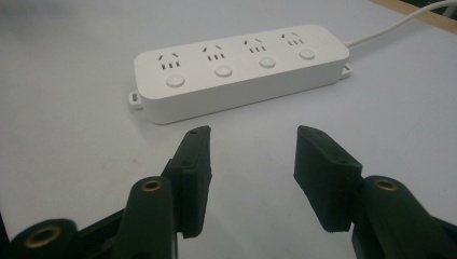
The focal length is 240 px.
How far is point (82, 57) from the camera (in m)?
0.261
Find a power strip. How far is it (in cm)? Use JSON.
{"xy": [201, 78], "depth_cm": 19.8}
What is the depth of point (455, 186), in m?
0.179
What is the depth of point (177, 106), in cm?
19.4
